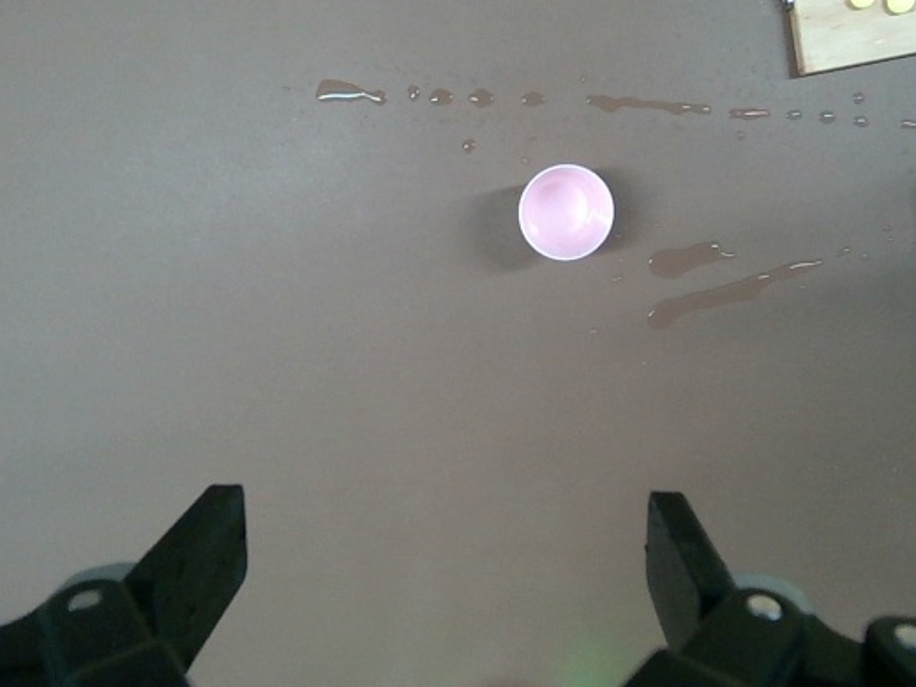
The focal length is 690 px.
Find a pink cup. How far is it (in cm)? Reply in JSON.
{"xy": [565, 211], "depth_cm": 60.8}
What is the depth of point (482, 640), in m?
0.698
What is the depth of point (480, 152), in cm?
63.0
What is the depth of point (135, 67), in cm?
62.8
